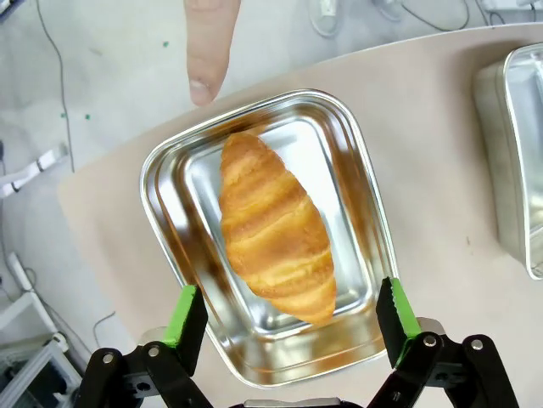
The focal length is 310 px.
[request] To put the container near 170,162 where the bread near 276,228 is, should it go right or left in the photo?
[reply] right
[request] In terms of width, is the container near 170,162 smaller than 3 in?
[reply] no
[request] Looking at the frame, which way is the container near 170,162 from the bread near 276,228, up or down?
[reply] up
